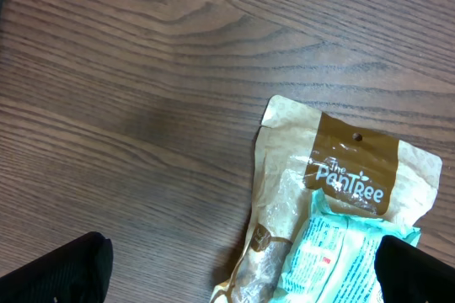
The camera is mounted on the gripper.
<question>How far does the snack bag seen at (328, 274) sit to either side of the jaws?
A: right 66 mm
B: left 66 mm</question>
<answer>A</answer>
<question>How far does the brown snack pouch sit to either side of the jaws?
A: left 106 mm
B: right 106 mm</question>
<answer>B</answer>
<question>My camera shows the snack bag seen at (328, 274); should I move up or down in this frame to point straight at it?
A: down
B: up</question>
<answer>A</answer>
